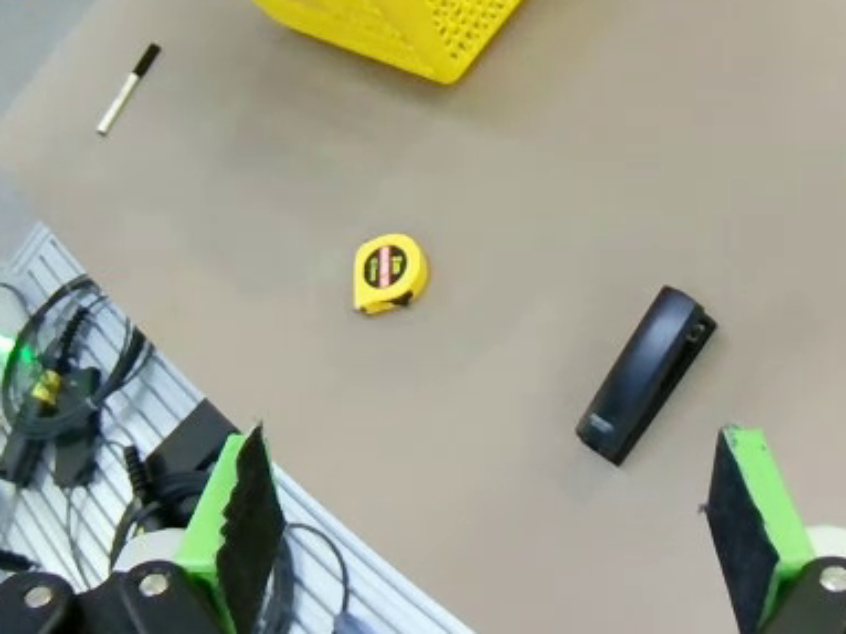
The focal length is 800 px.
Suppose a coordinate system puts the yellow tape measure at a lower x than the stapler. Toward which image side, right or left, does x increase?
right
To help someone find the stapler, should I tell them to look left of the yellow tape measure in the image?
no
